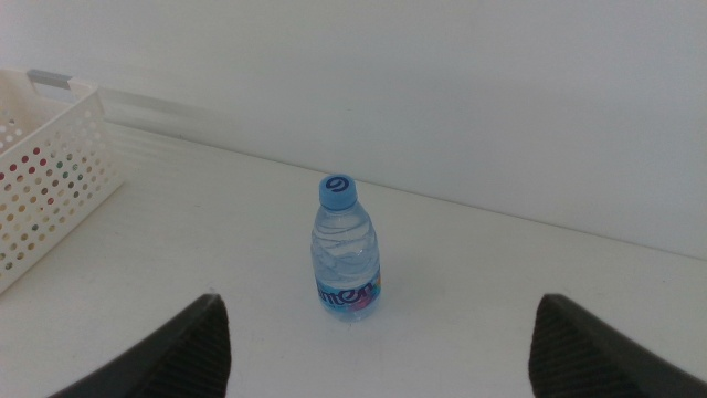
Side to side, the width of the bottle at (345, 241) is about 60 mm.
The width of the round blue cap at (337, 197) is 31 mm.
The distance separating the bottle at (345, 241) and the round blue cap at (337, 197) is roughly 48 mm.
